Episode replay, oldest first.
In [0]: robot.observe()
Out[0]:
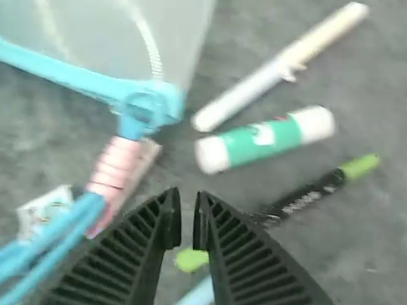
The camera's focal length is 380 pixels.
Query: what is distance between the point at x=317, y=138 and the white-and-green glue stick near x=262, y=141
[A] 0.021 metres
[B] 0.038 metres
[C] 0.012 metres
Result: B
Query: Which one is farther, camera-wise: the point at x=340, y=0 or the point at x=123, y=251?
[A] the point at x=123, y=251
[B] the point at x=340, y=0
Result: B
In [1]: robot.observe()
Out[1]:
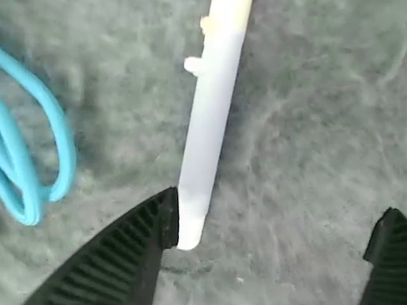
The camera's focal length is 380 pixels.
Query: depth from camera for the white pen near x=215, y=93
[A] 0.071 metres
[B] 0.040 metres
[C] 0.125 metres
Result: C
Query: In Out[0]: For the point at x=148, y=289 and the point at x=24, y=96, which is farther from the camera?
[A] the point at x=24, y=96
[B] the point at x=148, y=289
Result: A
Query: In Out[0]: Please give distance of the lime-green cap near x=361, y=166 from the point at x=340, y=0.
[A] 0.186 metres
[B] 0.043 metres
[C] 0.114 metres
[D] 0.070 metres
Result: C
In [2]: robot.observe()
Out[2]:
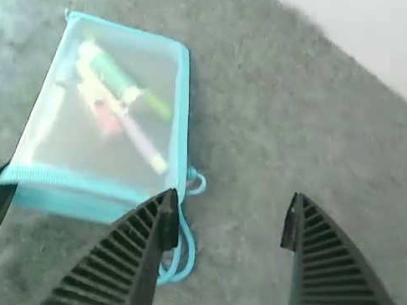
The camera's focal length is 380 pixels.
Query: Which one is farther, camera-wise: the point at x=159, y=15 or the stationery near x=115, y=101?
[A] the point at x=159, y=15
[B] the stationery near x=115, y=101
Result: A
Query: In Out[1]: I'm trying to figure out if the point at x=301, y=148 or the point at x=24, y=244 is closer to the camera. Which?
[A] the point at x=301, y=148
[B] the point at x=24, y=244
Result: A
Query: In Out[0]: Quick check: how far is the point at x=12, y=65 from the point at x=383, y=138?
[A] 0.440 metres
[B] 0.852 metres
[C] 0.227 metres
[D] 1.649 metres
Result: C
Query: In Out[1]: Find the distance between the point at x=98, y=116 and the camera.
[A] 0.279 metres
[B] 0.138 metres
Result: B
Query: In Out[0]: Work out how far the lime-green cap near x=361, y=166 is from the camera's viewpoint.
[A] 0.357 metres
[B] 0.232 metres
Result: B
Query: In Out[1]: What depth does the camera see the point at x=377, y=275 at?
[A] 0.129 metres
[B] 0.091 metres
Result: B
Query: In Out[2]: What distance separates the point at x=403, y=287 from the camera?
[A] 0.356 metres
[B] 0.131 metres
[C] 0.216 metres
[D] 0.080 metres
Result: A
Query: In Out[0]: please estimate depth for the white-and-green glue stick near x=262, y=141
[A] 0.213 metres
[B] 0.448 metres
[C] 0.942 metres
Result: A
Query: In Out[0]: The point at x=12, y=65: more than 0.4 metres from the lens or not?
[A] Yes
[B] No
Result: B
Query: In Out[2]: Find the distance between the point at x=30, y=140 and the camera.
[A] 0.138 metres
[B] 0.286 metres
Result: B
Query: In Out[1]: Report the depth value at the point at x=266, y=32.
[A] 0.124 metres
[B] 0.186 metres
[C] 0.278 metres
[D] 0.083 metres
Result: A
